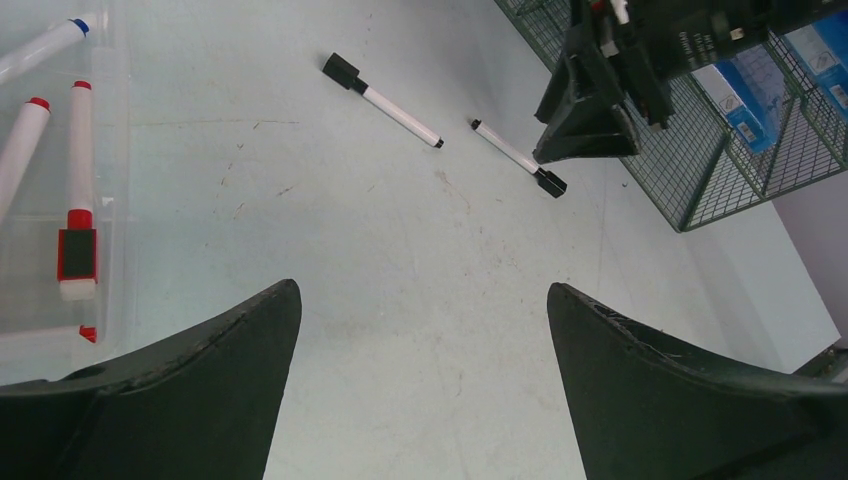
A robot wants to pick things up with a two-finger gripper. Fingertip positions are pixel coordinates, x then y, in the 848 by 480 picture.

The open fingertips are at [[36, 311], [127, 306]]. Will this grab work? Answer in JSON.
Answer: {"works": false, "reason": "off_balance"}

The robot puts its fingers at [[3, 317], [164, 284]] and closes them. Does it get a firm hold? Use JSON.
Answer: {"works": false, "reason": "off_balance"}

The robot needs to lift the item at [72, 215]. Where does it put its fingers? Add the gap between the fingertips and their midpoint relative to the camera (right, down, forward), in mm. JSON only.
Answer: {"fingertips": [[39, 192], [123, 193]], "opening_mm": 33, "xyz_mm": [-169, -24, 209]}

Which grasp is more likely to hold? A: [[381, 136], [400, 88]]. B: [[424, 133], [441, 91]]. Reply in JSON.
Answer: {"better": "A", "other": "finger_hits_object"}

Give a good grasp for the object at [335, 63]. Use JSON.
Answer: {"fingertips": [[355, 120], [382, 75]]}

